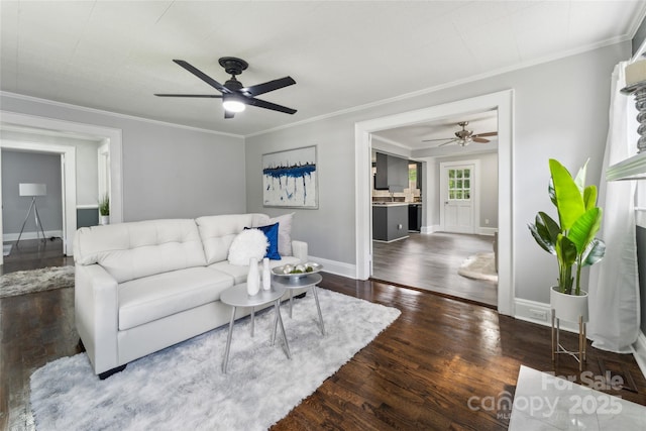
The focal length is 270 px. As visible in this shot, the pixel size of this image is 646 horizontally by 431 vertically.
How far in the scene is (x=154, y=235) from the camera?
2521 millimetres

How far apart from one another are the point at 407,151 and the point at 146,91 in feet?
20.1

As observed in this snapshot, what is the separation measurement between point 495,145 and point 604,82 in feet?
16.1

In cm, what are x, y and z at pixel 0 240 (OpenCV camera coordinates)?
(-514, 40, 423)

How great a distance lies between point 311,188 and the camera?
4.26 m

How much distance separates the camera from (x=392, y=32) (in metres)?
1.98

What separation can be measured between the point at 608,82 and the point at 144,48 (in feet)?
12.3

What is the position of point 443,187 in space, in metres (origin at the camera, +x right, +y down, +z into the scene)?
(3.81, -0.89, 8.37)

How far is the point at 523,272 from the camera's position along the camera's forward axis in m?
2.52

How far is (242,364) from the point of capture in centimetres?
182

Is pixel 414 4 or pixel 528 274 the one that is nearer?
pixel 414 4

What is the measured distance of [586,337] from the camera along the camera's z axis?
2107 millimetres

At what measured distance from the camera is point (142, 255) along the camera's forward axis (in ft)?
7.66

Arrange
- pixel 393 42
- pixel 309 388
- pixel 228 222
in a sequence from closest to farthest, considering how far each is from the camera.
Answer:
1. pixel 309 388
2. pixel 393 42
3. pixel 228 222

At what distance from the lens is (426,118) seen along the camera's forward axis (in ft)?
10.0

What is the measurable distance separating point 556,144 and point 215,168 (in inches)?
189

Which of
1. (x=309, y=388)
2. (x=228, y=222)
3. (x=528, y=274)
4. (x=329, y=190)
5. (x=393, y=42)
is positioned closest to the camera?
(x=309, y=388)

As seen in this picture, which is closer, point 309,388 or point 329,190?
point 309,388

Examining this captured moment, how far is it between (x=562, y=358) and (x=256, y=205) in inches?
182

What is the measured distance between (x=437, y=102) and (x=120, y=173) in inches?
171

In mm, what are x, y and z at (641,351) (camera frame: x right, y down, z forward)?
(2144, 917, 1784)

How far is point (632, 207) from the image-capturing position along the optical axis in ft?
6.11

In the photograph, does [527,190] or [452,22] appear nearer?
[452,22]
